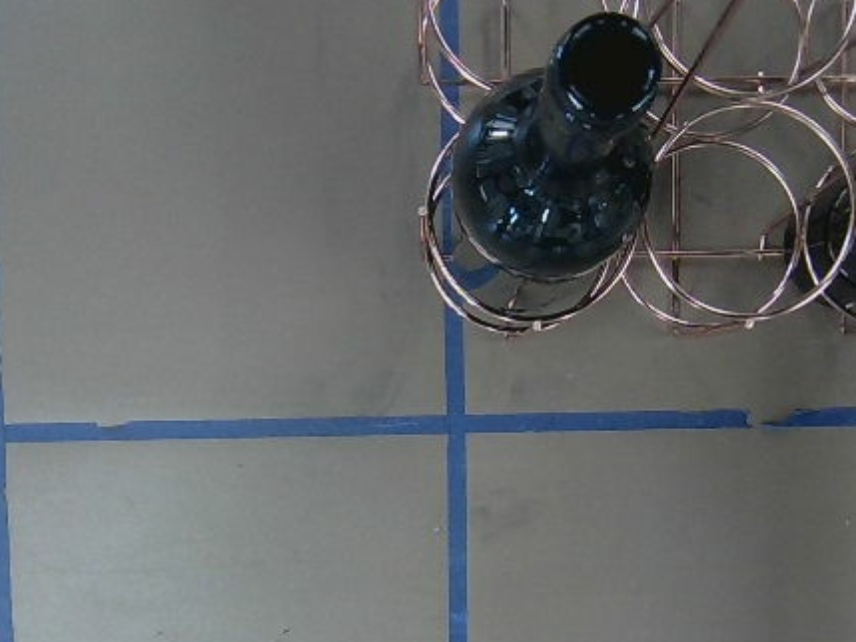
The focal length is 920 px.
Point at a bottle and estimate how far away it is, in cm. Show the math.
Position in the image: (551, 186)
Opposite edges: (460, 137), (653, 155)
Span in the image = √((653 − 460)² + (155 − 137)²) = 194 px
Physical span ≈ 6.6 cm
Distance = focal length × physical span / span in the image = 920 × 6.6 / 194 = 31.3 cm
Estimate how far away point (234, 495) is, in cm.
49.0
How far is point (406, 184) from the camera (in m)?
0.48
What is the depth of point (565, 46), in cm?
22.6
